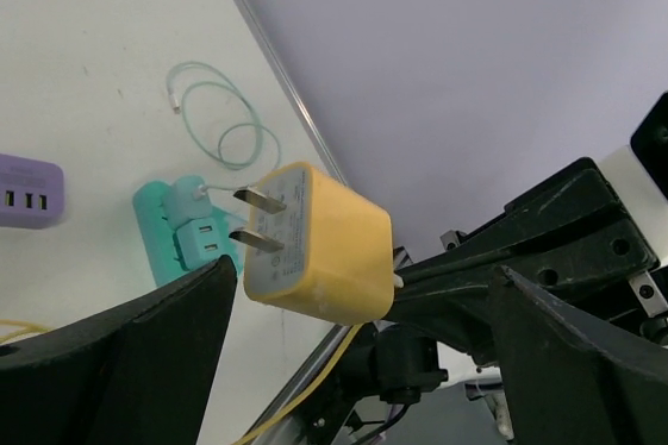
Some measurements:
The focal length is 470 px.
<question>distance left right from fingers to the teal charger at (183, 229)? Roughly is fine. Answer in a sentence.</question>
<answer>Measured left/right from the fingertips, the teal charger at (183, 229) sits 18 cm to the left.</answer>
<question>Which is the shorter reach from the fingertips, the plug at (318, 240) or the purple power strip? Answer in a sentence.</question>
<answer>Among the plug at (318, 240) and the purple power strip, the end effector's fingertips are closer to the plug.</answer>
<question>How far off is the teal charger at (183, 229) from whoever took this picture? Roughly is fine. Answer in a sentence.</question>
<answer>From the viewpoint of this photo, the teal charger at (183, 229) is 43 cm away.</answer>
